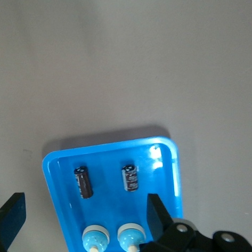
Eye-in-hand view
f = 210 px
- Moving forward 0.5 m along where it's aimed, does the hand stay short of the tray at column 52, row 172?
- No.
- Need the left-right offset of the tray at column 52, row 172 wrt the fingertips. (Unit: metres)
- Left by 0.085 m.
